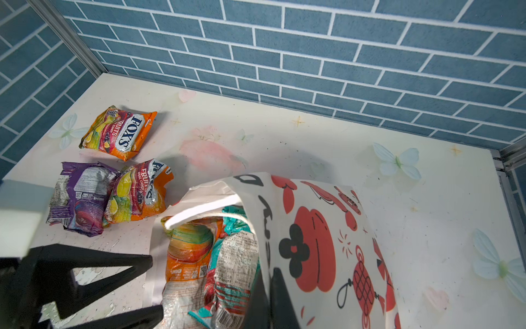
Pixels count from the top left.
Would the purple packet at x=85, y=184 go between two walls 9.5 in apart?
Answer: yep
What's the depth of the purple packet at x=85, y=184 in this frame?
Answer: 363 mm
